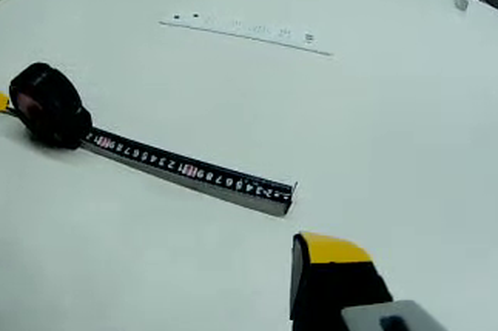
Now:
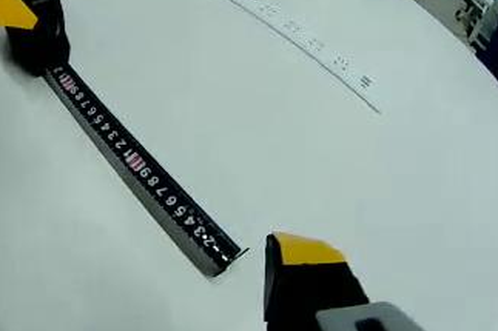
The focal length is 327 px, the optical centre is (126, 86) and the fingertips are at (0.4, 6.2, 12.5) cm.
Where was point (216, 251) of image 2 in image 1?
[276, 196]
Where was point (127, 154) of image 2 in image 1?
[180, 168]
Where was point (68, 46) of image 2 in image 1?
[89, 115]
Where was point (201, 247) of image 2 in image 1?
[265, 198]
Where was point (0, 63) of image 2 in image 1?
[35, 152]
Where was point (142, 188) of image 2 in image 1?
[206, 184]
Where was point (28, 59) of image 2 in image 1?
[60, 138]
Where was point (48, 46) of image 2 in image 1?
[76, 121]
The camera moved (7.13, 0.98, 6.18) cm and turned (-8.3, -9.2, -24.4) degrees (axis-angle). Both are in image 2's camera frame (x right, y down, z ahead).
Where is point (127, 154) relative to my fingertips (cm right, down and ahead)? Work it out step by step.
In image 1: (180, 168)
Lens distortion: small
With the camera's turn undone = (180, 168) rotated by (8.3, 9.2, 24.4) degrees = (202, 148)
Disparity in x = 202 − 127 = 75 px
Pixels from centre = 202 − 126 = 76 px
Depth = (focal length × move right − pixels from centre × move ahead) ÷ disparity = (327 × 7.13 − 76 × 6.18) ÷ 75 = (2331.51 − 469.68) ÷ 75 = 1861.83 ÷ 75 = 24.8 cm
Right of the camera = (x − centre x) × depth ÷ focal length = (127 − 126) × 24.8 ÷ 327 = 0.1 cm
Down from the camera = (y − centre y) × depth ÷ focal length = (154 − 86) × 24.8 ÷ 327 = 5.2 cm
Offset = (right, down, depth) − fingertips = (0.1, 5.2, 24.8) − (0.4, 6.2, 12.5) = (-0.3, -1.0, 12.3) cm
Would the fingertips close on that exact spot? no
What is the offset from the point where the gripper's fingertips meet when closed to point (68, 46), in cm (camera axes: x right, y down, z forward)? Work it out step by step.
In image 1: (89, 115)
Lens distortion: small
With the camera's turn undone = (89, 115) rotated by (8.3, 9.2, 24.4) degrees = (142, 62)
Disparity in x = 142 − 68 = 74 px
Pixels from centre = 142 − 126 = 16 px
Depth = (focal length × move right − pixels from centre × move ahead) ÷ disparity = (327 × 7.13 − 16 × 6.18) ÷ 74 = (2331.51 − 98.88) ÷ 74 = 2232.63 ÷ 74 = 30.2 cm
Right of the camera = (x − centre x) × depth ÷ focal length = (68 − 126) × 30.2 ÷ 327 = -5.4 cm
Down from the camera = (y − centre y) × depth ÷ focal length = (46 − 86) × 30.2 ÷ 327 = -3.7 cm
Offset = (right, down, depth) − fingertips = (-5.4, -3.7, 30.2) − (0.4, 6.2, 12.5) = (-5.8, -9.9, 17.7) cm
Would the fingertips close on that exact spot? no
